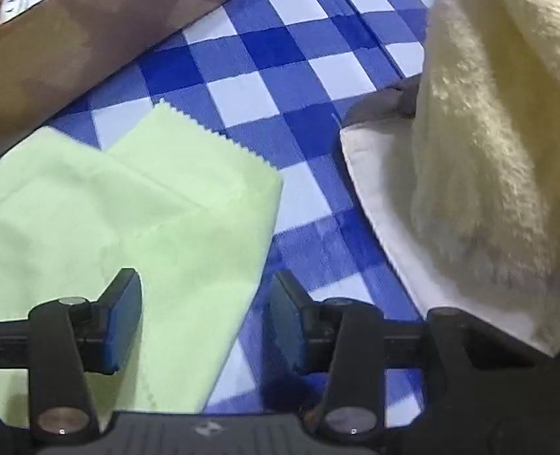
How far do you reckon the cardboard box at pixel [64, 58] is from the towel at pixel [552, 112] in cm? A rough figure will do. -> 18
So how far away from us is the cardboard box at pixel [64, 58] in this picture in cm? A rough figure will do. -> 17
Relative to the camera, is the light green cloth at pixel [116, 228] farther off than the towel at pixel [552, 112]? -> Yep
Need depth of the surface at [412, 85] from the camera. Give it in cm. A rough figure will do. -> 21
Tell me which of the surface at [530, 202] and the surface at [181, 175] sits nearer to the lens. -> surface at [530, 202]
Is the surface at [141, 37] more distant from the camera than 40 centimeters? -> Nope
